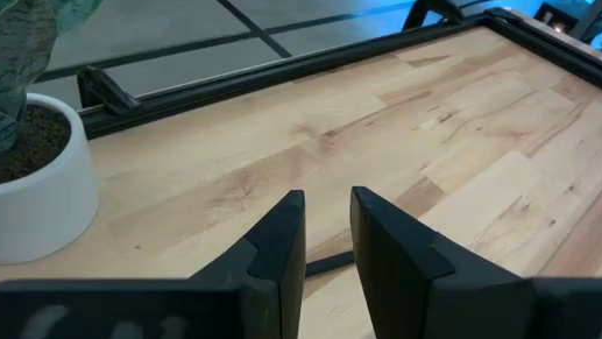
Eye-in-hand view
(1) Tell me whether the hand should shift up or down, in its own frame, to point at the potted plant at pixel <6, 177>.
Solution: down
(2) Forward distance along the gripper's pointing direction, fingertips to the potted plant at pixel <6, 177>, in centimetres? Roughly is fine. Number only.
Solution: 10
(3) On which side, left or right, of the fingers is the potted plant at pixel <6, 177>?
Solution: left
